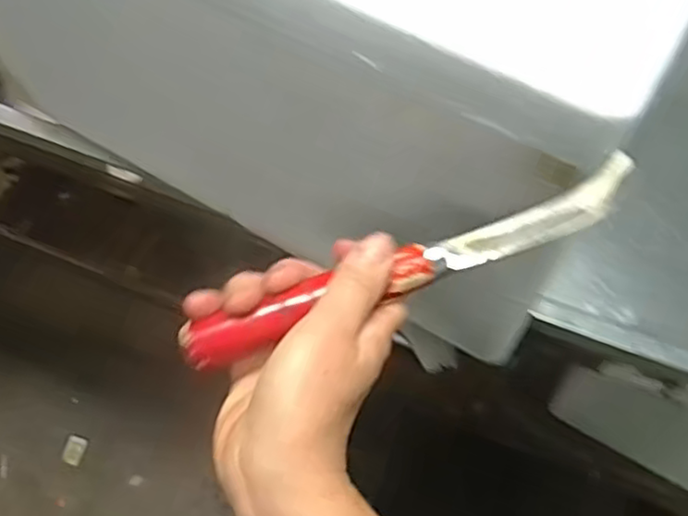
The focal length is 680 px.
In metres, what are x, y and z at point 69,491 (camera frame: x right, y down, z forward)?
(-0.530, 0.452, 1.323)

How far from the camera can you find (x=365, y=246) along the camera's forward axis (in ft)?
0.999

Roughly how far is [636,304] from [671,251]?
0.252ft

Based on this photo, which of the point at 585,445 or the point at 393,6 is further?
the point at 585,445

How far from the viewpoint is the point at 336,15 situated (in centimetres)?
75.4

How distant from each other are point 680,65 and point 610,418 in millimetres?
428

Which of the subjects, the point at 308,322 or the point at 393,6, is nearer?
the point at 308,322

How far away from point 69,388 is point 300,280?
48.30 inches

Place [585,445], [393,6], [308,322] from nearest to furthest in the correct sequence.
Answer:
[308,322]
[393,6]
[585,445]

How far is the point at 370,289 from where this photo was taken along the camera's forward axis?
0.295m

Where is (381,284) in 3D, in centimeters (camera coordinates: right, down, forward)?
(1.7, 1.2, 30.0)

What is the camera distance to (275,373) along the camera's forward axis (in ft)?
0.881

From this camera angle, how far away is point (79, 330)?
141.1 centimetres

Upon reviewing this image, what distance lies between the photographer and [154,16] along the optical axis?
0.726m

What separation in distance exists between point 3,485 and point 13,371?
0.735ft

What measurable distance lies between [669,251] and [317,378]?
55.5 cm

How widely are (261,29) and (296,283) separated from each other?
1.719ft

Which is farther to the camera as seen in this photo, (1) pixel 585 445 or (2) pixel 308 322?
(1) pixel 585 445

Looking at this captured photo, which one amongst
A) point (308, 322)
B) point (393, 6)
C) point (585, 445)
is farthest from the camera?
point (585, 445)

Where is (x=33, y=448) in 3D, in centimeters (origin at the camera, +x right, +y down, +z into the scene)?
(-61.5, 37.8, 135.9)

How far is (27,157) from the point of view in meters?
1.139

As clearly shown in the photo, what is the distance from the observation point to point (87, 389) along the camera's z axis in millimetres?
1384

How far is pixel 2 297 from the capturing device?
1.437 metres
